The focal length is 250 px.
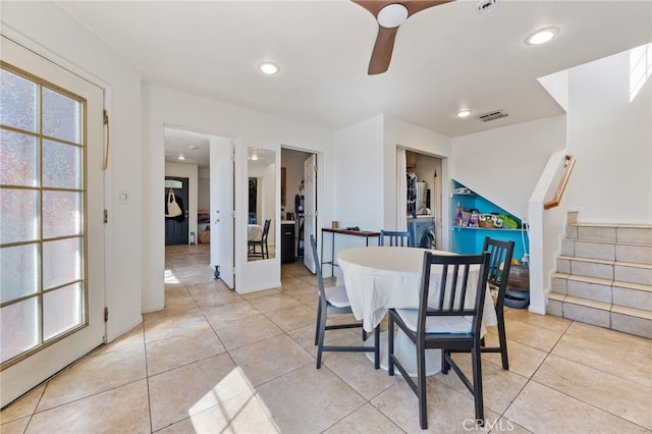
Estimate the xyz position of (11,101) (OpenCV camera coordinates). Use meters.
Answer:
(-1.83, -0.68, 1.46)

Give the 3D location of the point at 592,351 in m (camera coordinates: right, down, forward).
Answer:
(2.12, 1.07, 1.99)

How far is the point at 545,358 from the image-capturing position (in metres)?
1.90

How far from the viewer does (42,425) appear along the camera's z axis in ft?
4.19

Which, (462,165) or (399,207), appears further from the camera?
(462,165)

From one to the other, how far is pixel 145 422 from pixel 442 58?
130 inches

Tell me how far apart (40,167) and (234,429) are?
6.53ft

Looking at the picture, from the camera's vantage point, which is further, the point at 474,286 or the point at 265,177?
the point at 265,177

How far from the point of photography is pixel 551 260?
2.96 m

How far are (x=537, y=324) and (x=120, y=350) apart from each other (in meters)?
3.75

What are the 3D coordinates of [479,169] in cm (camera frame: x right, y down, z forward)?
(269, -83, 439)

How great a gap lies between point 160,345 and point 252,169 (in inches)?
86.6

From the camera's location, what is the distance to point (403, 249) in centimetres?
227

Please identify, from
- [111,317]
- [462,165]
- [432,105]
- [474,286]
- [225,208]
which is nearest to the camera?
[474,286]

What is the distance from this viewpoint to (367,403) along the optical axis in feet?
4.76

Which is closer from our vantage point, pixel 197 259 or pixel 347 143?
pixel 347 143

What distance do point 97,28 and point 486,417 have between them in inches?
143

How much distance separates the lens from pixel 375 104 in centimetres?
318

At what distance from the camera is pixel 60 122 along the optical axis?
1.74 metres

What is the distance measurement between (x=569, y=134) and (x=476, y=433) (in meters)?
4.57

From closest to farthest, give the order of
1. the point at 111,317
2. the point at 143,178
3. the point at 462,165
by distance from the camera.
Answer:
1. the point at 111,317
2. the point at 143,178
3. the point at 462,165

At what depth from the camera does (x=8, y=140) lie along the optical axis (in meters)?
1.45

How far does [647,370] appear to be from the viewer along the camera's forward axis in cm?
175
